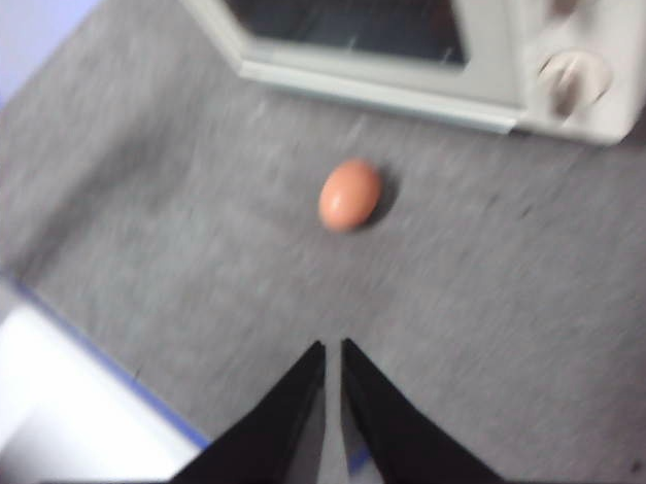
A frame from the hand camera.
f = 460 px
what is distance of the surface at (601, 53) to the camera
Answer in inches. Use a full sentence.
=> The camera's distance to the surface at (601, 53) comes out to 9.6in.
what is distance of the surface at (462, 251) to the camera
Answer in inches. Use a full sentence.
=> The camera's distance to the surface at (462, 251) comes out to 13.0in.
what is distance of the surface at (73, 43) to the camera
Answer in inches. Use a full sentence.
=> The camera's distance to the surface at (73, 43) comes out to 29.3in.
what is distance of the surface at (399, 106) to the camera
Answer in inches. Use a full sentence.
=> The camera's distance to the surface at (399, 106) comes out to 15.4in.
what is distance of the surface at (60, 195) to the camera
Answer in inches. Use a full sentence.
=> The camera's distance to the surface at (60, 195) comes out to 21.9in.
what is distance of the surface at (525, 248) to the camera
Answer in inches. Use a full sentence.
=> The camera's distance to the surface at (525, 248) comes out to 12.3in.
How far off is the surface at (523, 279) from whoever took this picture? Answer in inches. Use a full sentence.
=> The range from the camera to the surface at (523, 279) is 11.9in.
